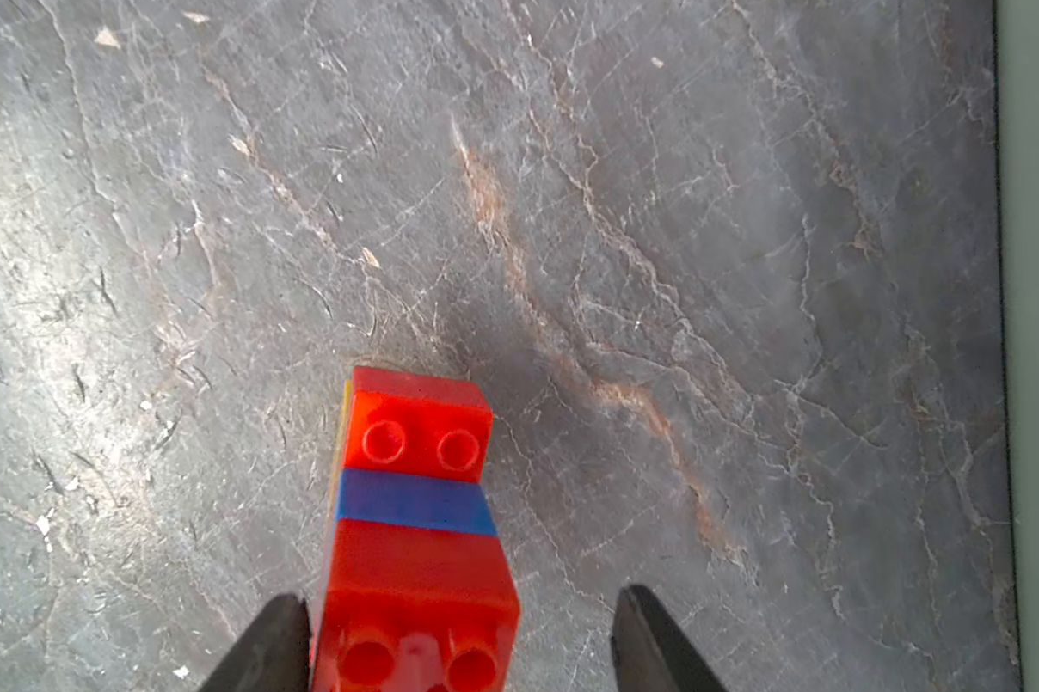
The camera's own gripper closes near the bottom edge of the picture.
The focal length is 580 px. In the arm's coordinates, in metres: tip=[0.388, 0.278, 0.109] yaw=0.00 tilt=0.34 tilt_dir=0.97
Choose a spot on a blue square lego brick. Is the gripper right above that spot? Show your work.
Blue square lego brick: at (387, 498)
Where the gripper would land: (462, 645)
Error right in the image ~ -0.010 m
Error up in the image ~ 0.014 m
Image right, in the arm's axes = (cos(yaw), sin(yaw)) = (cos(0.00), sin(0.00)) = (1.000, 0.000)
Image up, in the arm's axes = (-sin(yaw), cos(yaw)) = (0.000, 1.000)
Move = error right * image right + error up * image up = -0.010 * (1.000, 0.000) + 0.014 * (0.000, 1.000) = (-0.010, 0.014) m
New position = tip + move = (0.388, 0.278) + (-0.010, 0.014) = (0.378, 0.292) m
Length of the move = sqrt((-0.010)**2 + 0.014**2) = 0.017 m
Lined up (within 0.02 m)? 0.017 < 0.02, so yes
